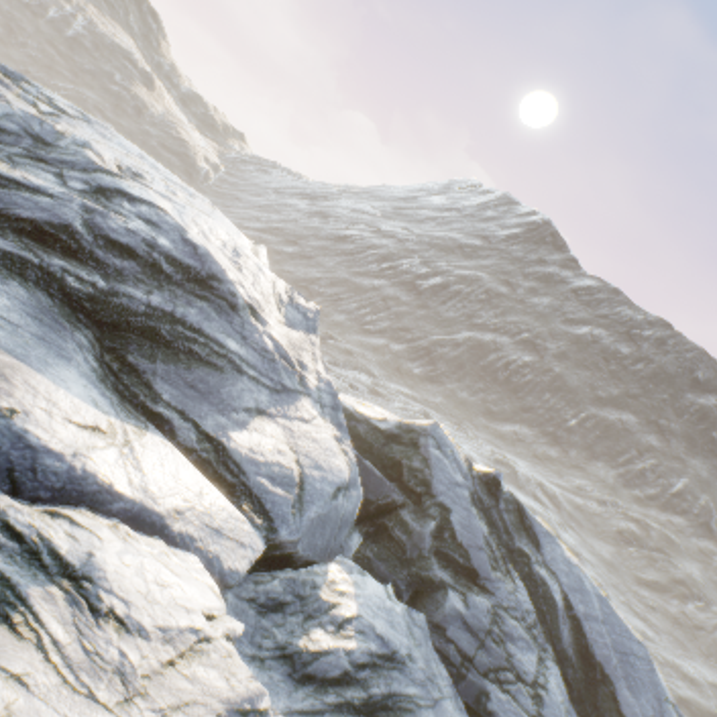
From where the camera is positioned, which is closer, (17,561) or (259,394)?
(17,561)

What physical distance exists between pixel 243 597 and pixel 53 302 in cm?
727

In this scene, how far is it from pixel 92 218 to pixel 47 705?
10.4 metres

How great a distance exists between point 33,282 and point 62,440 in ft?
14.5

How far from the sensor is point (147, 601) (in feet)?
27.6

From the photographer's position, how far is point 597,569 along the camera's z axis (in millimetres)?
61983

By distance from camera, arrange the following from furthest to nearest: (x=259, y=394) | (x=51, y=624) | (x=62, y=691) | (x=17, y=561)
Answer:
(x=259, y=394) → (x=17, y=561) → (x=51, y=624) → (x=62, y=691)

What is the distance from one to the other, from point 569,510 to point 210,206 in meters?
58.9

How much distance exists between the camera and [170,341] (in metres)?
15.0

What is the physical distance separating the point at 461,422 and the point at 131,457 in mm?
71803

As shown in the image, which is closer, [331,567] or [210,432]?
[210,432]

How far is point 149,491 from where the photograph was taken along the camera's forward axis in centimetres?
1094

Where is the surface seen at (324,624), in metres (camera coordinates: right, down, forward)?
(-0.84, 5.45, 14.83)

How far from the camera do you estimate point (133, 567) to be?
8843mm

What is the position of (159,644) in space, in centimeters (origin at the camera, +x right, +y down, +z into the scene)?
(-238, 327, 800)

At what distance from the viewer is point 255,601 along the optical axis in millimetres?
14324

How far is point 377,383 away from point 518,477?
61.6ft

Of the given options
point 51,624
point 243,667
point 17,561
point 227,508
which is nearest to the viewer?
point 51,624

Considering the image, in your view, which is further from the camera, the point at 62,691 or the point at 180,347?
the point at 180,347

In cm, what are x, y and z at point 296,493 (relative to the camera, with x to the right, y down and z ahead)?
(-147, 287, 1494)

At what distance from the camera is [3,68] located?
18293 millimetres

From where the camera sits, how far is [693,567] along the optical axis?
248 ft

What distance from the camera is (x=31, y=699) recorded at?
21.0 ft
